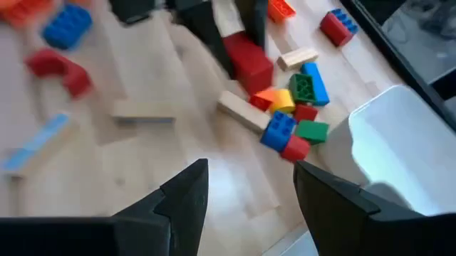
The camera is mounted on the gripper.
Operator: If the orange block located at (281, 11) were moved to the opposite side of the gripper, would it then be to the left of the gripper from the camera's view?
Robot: yes
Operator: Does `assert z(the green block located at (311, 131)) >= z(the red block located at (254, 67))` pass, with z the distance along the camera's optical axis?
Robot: yes
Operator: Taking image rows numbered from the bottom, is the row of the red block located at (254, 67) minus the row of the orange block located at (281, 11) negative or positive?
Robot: negative
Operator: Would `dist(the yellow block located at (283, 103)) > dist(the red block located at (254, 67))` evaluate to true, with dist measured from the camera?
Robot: yes
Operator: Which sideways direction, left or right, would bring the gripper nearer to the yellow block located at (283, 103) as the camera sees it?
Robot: right
